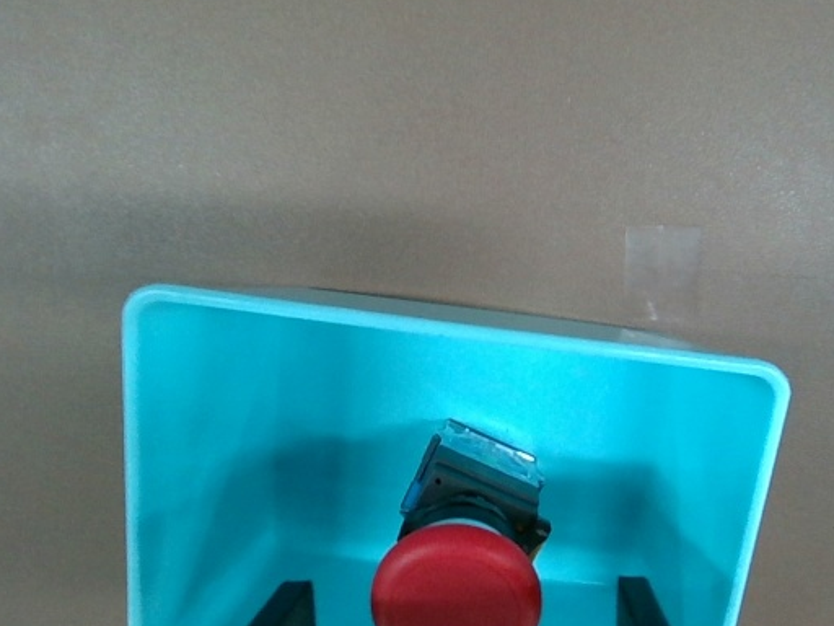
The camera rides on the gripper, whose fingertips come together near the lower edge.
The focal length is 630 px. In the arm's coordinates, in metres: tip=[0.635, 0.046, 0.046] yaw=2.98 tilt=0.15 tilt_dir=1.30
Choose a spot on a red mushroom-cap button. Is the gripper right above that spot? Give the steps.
Red mushroom-cap button: at (456, 607)
Where the gripper would land: (467, 602)
Error right in the image ≈ -0.002 m
Error up in the image ≈ 0.005 m
Image right, in the arm's axes = (cos(yaw), sin(yaw)) = (cos(2.98), sin(2.98)) = (-0.987, 0.161)
Image up, in the arm's axes = (-sin(yaw), cos(yaw)) = (-0.161, -0.987)
Move = error right * image right + error up * image up = -0.002 * (-0.987, 0.161) + 0.005 * (-0.161, -0.987) = (0.001, -0.005) m
Goal = tip + move = (0.635, 0.046) + (0.001, -0.005) = (0.636, 0.041) m
Length of the move = sqrt(0.001^2 + (-0.005)^2) = 0.005 m
Lined up (within 0.02 m)? 0.005 < 0.02, so yes
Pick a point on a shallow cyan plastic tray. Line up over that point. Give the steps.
Shallow cyan plastic tray: at (193, 454)
Where the gripper would land: (467, 602)
Error right in the image ≈ -0.072 m
Error up in the image ≈ 0.038 m
Image right, in the arm's axes = (cos(yaw), sin(yaw)) = (cos(2.98), sin(2.98)) = (-0.987, 0.161)
Image up, in the arm's axes = (-sin(yaw), cos(yaw)) = (-0.161, -0.987)
Move = error right * image right + error up * image up = -0.072 * (-0.987, 0.161) + 0.038 * (-0.161, -0.987) = (0.065, -0.049) m
Goal = tip + move = (0.635, 0.046) + (0.065, -0.049) = (0.700, -0.003) m
Length of the move = sqrt(0.065^2 + (-0.049)^2) = 0.081 m
Lined up before moving (within 0.02 m)? 0.081 >= 0.02, so no
